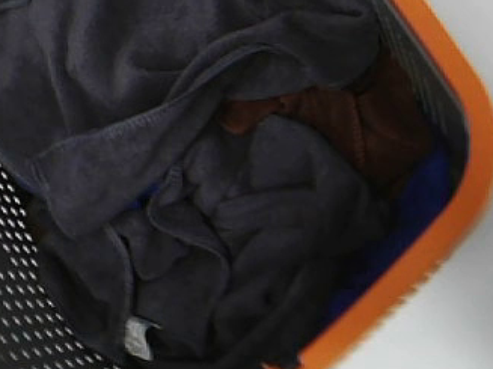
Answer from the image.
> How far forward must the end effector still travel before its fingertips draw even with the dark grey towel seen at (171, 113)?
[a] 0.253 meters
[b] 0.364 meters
a
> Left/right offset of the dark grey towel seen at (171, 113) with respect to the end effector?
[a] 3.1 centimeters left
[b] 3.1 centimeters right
a
